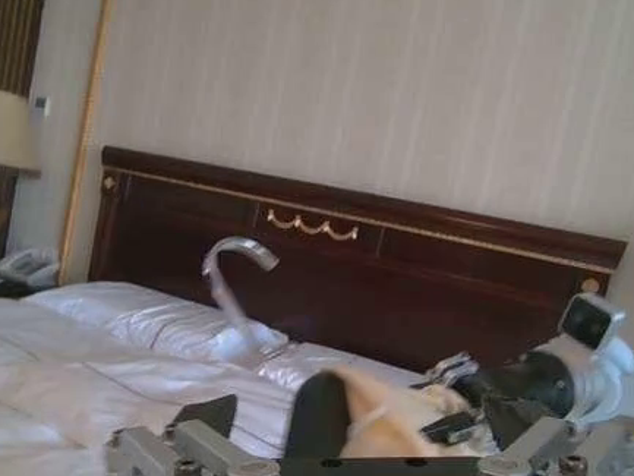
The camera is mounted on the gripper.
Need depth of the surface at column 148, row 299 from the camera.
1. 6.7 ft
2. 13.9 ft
1. 6.7 ft

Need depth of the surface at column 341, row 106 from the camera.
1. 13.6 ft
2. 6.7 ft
2. 6.7 ft

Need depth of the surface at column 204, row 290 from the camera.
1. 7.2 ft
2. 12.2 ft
1. 7.2 ft

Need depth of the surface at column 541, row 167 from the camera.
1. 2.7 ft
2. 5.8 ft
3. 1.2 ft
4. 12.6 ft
2. 5.8 ft

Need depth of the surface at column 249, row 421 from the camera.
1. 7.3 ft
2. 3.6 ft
2. 3.6 ft

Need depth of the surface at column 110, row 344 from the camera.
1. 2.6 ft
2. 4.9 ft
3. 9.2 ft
2. 4.9 ft

